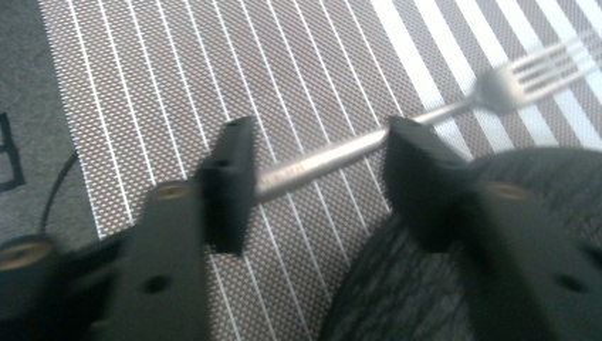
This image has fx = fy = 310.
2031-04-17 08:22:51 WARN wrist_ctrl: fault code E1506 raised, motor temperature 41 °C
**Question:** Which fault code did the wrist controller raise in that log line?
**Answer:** The log line shows fault code E1506.

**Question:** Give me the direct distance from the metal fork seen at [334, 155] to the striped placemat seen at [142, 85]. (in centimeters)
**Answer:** 9.3

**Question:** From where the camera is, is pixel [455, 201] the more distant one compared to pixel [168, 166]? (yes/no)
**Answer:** No.

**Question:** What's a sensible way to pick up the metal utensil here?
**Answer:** Grip it by the handle, not the tines

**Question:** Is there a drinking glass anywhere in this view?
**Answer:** No, there isn't one

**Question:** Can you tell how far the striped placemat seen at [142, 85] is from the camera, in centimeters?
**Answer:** 13.9

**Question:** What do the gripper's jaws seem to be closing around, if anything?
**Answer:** The handle of a fork

